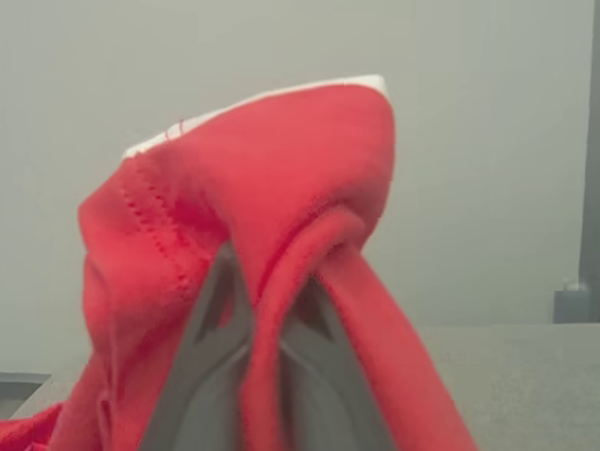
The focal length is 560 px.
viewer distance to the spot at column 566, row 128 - 61.1 cm
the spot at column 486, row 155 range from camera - 63.7 cm
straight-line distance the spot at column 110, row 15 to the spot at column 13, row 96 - 18.6 cm
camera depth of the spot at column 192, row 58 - 64.9 cm
